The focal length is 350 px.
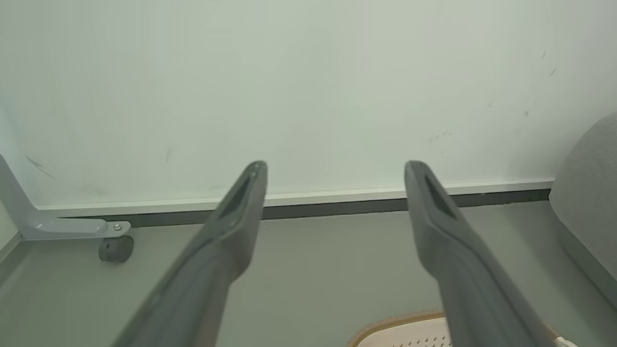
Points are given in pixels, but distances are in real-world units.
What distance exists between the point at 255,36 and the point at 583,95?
0.679 m

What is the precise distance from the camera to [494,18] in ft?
1.910

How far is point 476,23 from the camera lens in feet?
1.926

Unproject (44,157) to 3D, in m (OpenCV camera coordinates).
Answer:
(-0.520, -0.033, 0.701)

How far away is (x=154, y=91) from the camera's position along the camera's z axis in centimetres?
63.9

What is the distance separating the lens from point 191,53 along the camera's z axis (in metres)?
0.604

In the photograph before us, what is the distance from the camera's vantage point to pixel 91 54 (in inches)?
23.63

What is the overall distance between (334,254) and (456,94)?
16.01 inches

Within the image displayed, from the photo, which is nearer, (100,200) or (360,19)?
(360,19)

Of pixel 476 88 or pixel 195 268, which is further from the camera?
pixel 476 88

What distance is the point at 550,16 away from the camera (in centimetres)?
58.3

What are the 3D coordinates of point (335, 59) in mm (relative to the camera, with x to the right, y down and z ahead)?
(49, -207, 617)

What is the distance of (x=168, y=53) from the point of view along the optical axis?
1.980ft

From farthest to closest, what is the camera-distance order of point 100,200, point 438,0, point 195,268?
point 100,200, point 438,0, point 195,268

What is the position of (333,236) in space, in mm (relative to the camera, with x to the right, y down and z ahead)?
(55, 136, 758)

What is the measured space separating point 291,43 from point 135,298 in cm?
53.9

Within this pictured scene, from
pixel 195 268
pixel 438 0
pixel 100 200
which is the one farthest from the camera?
pixel 100 200

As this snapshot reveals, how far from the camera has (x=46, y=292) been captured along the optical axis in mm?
662

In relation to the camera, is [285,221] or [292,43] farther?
[285,221]

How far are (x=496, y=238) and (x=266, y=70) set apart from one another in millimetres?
598

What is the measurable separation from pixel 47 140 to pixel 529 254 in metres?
0.995

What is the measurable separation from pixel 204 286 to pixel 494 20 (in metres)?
0.691

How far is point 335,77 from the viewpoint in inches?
25.01
